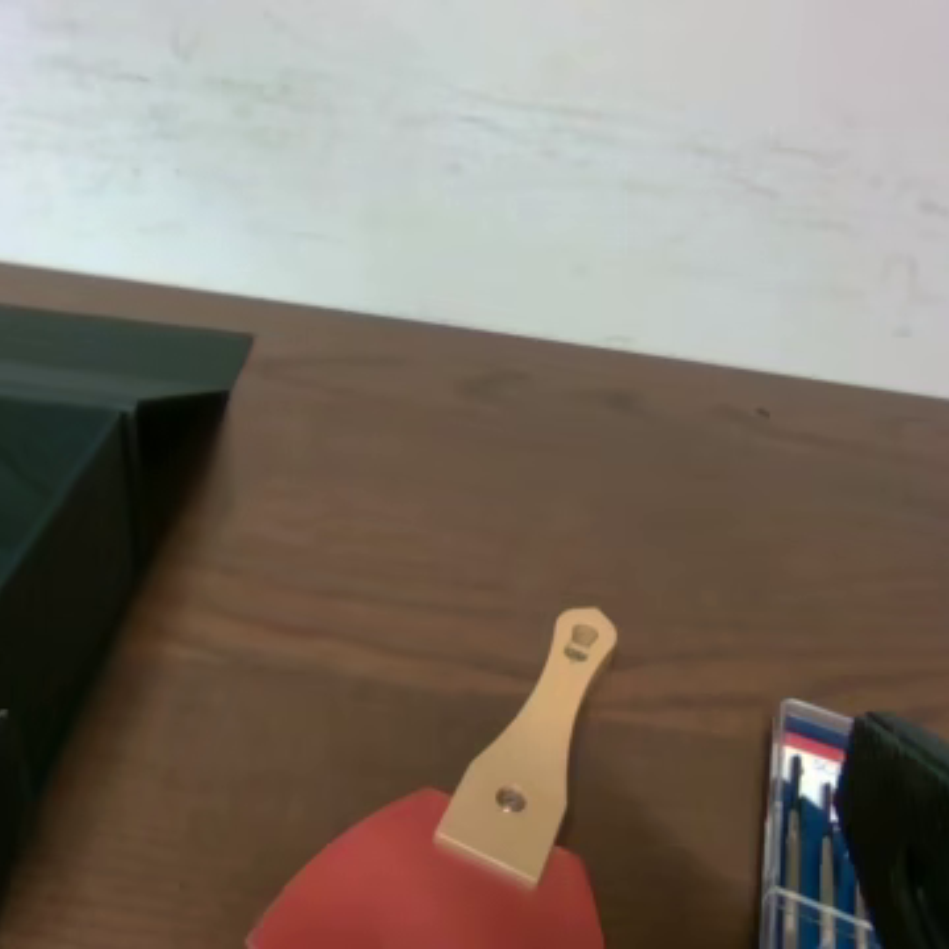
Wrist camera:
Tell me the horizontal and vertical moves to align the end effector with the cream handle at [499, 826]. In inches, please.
right by 0.9, then down by 5.5
